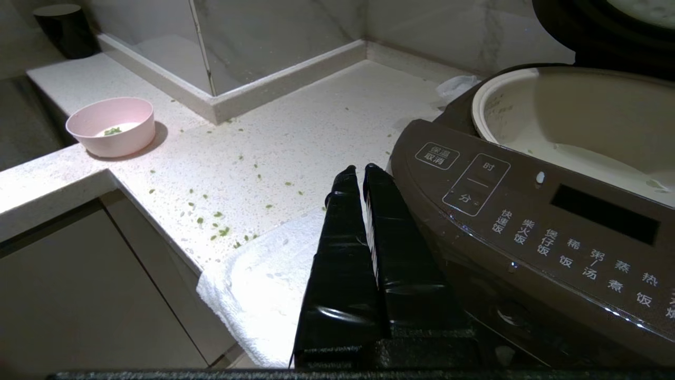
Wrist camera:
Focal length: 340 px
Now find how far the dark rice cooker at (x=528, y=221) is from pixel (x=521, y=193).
1.8 cm
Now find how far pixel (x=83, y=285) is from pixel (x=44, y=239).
12.2 cm
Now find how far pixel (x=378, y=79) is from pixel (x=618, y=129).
45.4 cm
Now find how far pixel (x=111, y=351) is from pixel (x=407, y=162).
78.6 cm
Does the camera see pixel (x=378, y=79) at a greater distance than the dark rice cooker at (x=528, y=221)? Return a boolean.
True
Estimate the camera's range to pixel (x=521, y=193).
Roughly 16.8 cm.
